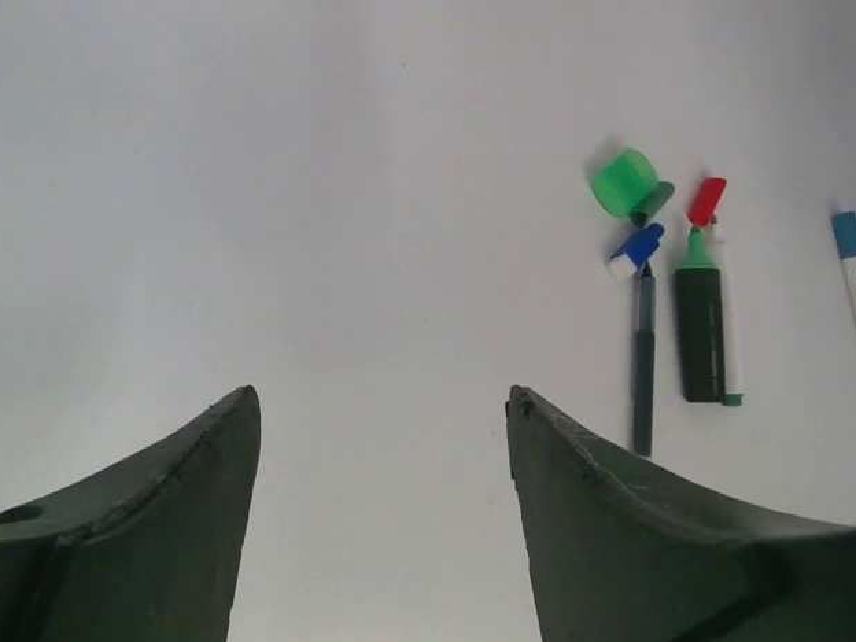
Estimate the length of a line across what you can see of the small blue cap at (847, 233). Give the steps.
True size ≈ 2.9 cm
Edges: (842, 212), (853, 255)
Size in pixels = sqrt((853 - 842)^2 + (255 - 212)^2) = 44 px
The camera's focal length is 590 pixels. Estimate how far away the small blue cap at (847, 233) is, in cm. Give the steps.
Distance from the camera = focal length * true size / size in pixels = 590 * 2.9 / 44 = 38.9 cm
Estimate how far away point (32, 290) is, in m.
0.216
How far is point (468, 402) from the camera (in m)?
0.273
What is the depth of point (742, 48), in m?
0.384
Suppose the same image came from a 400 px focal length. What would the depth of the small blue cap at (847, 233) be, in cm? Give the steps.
Distance from the camera = focal length * true size / size in pixels = 400 * 2.9 / 44 = 26.4 cm
